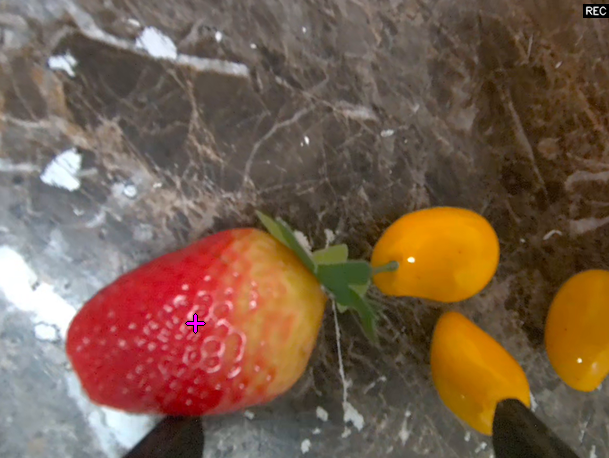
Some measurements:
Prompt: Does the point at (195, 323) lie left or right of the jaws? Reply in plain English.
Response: Left, that's it.

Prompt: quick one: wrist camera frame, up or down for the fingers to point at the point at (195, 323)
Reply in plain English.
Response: The answer is up.

